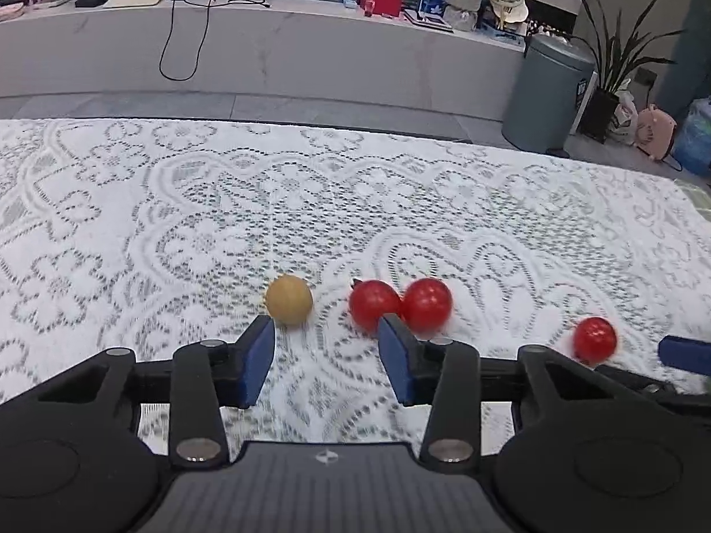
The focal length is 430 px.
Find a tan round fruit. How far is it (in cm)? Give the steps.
Pixel: (288, 300)
Opposite edges: (273, 279), (305, 321)
Size in pixels = √((305 − 273)² + (321 − 279)²) = 53 px
Actual size ≈ 2.9 cm
Distance = focal length × actual size ÷ size in pixels = 430 × 2.9 ÷ 53 = 23.5 cm
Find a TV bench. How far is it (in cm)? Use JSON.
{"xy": [220, 40], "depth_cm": 130.2}
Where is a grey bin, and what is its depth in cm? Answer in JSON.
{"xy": [549, 91], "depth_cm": 127.3}
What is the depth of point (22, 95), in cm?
130.8
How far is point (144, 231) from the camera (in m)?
0.278
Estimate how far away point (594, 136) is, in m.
1.684
